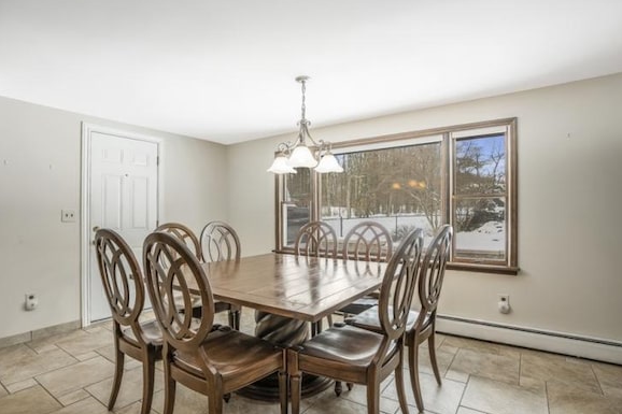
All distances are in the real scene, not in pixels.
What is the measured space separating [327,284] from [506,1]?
1.76 m

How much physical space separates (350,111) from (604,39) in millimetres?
1975

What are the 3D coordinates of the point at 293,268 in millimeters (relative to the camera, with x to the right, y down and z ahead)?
(-136, 468, 2509)

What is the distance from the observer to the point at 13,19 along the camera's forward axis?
71.5 inches

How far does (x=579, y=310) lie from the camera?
2.66 metres

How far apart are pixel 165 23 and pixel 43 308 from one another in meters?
2.93

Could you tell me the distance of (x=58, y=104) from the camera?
3.17 metres

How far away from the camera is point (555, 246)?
9.07 ft

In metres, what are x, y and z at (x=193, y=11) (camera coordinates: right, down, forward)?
(-0.62, -1.03, 1.76)

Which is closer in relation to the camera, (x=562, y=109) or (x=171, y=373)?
(x=171, y=373)

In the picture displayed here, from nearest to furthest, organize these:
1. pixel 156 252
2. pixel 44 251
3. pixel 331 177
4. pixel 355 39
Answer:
pixel 156 252, pixel 355 39, pixel 44 251, pixel 331 177

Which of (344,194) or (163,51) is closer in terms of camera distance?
(163,51)

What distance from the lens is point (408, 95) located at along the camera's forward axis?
3010 mm

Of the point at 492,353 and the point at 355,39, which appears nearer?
the point at 355,39

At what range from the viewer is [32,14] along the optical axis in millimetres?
1770

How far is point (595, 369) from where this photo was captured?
8.05ft

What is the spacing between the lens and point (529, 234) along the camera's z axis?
287 cm

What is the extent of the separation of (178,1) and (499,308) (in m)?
3.30

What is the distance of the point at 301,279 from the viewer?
2.12 metres

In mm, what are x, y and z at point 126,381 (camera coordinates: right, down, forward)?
(-1299, 1228, 2290)

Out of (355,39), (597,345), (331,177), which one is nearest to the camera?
(355,39)

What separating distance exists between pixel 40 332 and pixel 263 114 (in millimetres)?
3023

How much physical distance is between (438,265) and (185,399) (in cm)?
181
